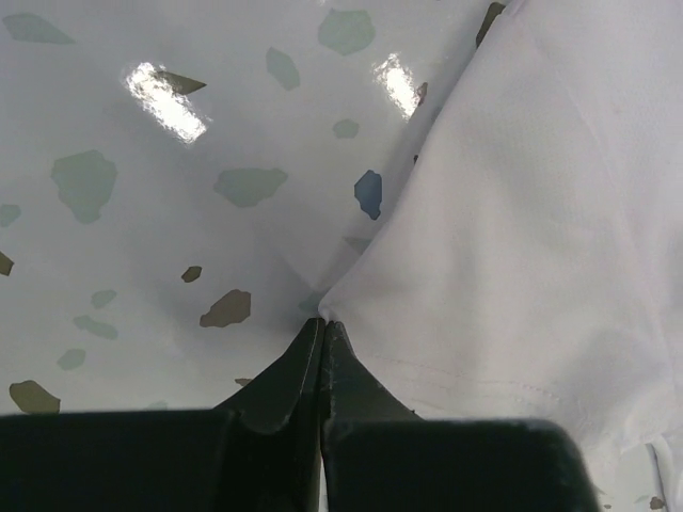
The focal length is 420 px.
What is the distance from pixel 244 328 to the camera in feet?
0.485

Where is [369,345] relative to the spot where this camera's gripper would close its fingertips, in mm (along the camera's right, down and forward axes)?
(16, 8, 8)

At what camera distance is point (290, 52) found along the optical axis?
4.45 inches

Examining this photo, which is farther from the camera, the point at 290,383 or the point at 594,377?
the point at 594,377

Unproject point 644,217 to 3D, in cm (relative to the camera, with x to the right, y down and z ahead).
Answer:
(10.6, -1.5, 14.8)

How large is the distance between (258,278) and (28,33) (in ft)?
0.292

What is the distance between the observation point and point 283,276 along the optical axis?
141 mm

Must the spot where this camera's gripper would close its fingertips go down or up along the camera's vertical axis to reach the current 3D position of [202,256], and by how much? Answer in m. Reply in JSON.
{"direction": "up", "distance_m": 0.025}

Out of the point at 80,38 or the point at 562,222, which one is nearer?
the point at 80,38

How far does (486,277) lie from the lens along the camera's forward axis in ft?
0.487

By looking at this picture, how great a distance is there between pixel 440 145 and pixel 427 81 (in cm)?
1.9

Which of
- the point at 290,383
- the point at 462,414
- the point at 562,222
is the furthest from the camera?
the point at 462,414

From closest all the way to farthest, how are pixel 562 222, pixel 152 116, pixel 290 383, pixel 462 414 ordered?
pixel 290 383 < pixel 152 116 < pixel 562 222 < pixel 462 414

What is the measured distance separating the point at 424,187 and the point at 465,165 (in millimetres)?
15

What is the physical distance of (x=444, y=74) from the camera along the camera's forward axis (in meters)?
0.120

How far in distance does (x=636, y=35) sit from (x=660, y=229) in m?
0.069

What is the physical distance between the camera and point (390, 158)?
12.8cm

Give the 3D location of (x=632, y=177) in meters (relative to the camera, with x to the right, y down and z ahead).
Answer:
(0.097, -0.028, 0.141)

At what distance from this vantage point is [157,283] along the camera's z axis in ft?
0.448

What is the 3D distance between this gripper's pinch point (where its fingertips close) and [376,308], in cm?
1.9

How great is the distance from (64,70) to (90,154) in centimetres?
2.2

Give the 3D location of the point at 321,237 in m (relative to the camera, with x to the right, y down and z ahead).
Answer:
(-0.009, -0.007, 0.137)

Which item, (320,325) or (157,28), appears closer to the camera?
(157,28)

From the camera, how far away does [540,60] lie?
121 mm

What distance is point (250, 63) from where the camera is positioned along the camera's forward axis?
0.113 m

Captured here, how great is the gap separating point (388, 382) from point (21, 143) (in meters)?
0.143

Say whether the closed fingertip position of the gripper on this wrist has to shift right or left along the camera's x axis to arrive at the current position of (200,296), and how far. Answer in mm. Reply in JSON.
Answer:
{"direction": "left", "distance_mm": 42}
